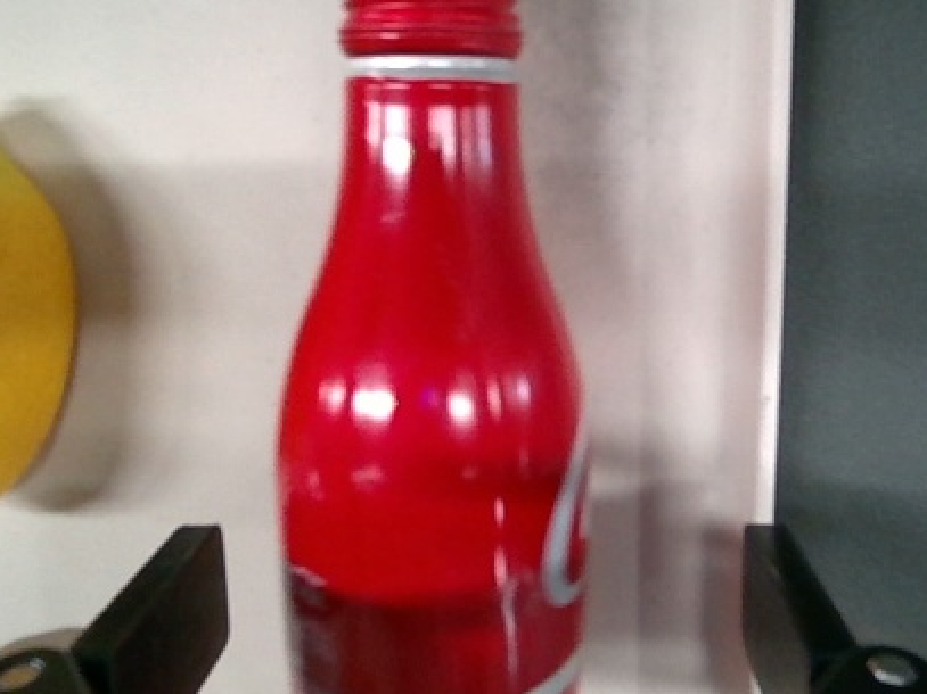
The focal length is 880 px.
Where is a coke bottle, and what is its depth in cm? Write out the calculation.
Location: (438, 422)
Endpoints: (292, 359), (572, 359)
Apparent size = 572 - 292 = 280 px
Real size: about 4.4 cm
Depth = focal length * real size / apparent size = 880 * 4.4 / 280 = 13.8 cm
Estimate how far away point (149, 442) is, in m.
0.187
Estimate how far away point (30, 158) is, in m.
0.183
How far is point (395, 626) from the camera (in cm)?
13.1
